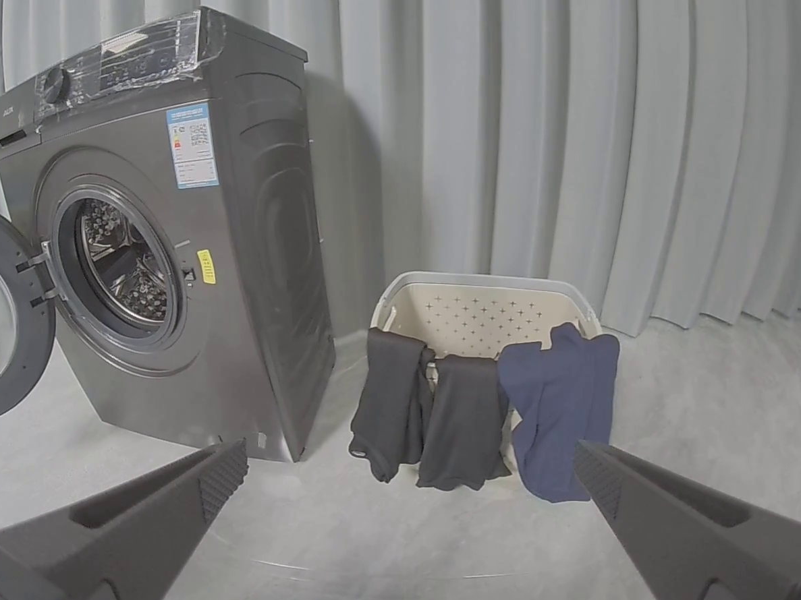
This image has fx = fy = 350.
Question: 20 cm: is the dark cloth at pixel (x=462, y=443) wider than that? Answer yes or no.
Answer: no

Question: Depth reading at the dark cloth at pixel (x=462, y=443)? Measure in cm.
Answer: 52.2

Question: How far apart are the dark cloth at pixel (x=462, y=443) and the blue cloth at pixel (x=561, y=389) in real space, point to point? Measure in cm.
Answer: 18.1

